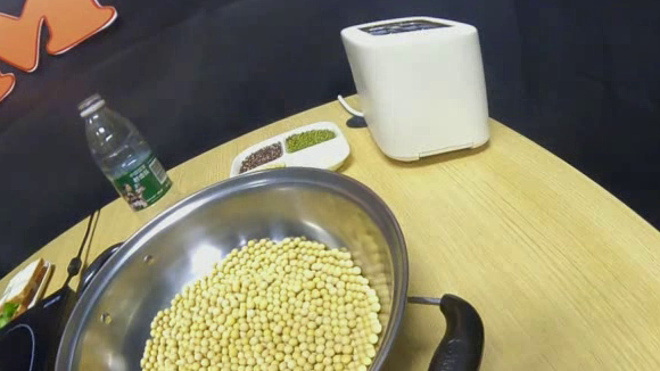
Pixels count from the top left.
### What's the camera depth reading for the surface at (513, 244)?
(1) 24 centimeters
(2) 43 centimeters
1

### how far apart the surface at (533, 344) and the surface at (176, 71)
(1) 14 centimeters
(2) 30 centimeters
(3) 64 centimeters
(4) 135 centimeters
3

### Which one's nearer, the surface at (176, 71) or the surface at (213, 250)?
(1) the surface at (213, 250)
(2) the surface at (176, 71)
1

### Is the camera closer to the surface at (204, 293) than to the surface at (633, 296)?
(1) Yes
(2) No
2

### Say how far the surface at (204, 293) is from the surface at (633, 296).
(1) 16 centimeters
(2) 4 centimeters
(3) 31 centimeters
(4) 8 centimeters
3

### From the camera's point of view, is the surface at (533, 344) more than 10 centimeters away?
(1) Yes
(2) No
1

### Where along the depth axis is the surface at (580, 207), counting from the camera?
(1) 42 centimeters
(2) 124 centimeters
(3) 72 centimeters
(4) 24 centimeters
4

